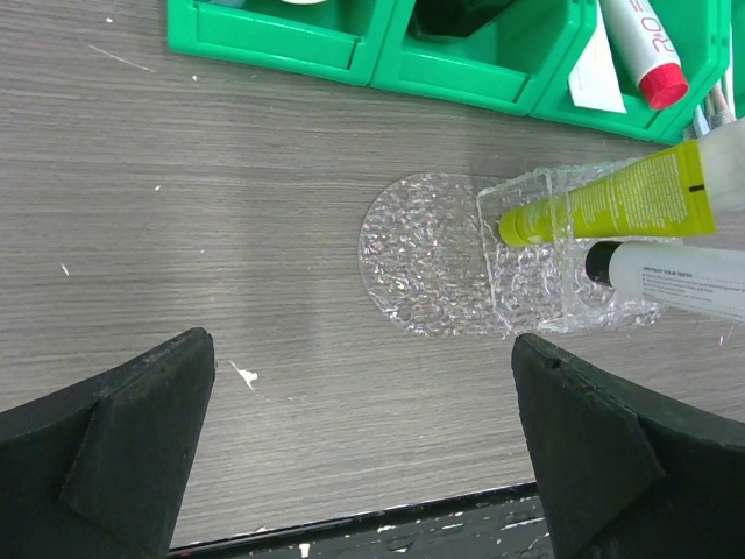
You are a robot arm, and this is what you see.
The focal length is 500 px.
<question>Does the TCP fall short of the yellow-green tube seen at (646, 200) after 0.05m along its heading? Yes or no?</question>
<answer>yes</answer>
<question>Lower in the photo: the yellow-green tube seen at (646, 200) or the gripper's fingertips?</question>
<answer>the gripper's fingertips</answer>
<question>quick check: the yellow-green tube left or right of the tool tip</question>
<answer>right</answer>
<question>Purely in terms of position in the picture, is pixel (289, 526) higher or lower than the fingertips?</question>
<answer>lower</answer>
